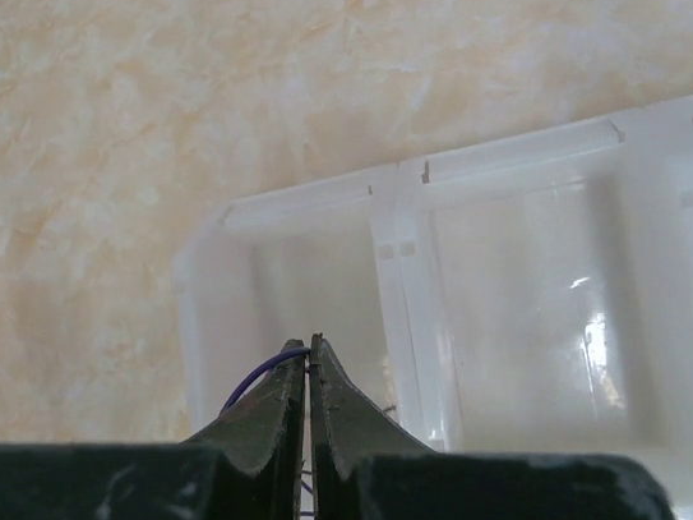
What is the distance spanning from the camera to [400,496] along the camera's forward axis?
3.1cm

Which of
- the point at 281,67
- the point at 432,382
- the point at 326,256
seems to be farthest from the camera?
the point at 281,67

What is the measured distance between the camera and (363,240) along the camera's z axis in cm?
31.4

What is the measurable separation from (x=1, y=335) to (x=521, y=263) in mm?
399

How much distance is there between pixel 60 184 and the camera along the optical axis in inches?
15.29

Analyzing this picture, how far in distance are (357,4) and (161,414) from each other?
12.21 inches

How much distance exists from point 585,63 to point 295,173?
0.18 metres

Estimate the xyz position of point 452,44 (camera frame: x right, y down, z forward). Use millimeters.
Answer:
(65, -133, 315)

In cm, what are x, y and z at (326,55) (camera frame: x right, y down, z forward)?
(-1.4, -13.6, 33.7)

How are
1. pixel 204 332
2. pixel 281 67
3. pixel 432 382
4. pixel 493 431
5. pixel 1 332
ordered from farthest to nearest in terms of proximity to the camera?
pixel 1 332 > pixel 281 67 > pixel 493 431 > pixel 204 332 > pixel 432 382

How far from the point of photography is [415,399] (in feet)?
0.73

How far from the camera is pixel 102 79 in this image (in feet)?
1.27

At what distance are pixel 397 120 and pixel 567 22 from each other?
0.11 m

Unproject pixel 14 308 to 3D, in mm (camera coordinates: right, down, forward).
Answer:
(-270, 39, 389)

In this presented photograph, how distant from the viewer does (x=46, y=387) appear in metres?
0.37

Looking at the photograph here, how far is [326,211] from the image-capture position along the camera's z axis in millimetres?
283

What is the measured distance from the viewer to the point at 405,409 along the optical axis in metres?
0.22

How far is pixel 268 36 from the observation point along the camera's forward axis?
0.35m

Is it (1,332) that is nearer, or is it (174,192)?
(174,192)

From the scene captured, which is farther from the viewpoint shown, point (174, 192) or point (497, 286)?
point (174, 192)

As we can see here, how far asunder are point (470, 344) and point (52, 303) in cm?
31.5

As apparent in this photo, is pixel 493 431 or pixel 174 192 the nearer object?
pixel 493 431

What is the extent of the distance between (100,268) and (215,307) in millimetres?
151
